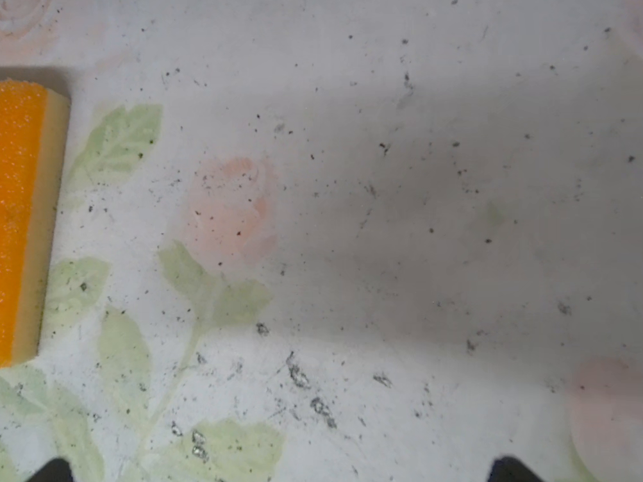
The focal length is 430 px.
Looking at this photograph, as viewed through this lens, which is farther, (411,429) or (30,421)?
(30,421)

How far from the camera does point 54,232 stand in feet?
0.633

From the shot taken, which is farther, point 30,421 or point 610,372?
point 30,421

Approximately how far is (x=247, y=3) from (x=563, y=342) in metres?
0.178

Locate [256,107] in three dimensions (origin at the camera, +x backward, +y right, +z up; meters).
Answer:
(-0.183, -0.029, 0.053)

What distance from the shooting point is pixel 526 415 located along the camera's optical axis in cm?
16.5

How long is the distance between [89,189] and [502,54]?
184mm

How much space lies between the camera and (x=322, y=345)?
0.574 feet

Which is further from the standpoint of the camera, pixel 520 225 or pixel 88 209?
pixel 88 209

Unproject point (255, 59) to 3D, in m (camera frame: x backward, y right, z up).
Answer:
(-0.184, -0.029, 0.073)

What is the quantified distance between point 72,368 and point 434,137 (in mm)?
184

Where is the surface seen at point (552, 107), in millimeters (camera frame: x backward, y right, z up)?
(-169, 84, 46)

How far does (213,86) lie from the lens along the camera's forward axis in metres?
0.185

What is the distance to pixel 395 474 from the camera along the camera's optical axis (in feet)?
0.557

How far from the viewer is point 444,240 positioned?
17.1 cm

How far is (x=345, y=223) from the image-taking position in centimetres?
17.6

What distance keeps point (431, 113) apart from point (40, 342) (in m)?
0.198

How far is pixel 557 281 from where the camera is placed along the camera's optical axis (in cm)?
16.6

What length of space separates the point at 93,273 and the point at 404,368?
0.464 feet

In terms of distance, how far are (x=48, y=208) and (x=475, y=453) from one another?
0.667ft

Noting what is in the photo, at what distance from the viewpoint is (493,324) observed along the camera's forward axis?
168 millimetres
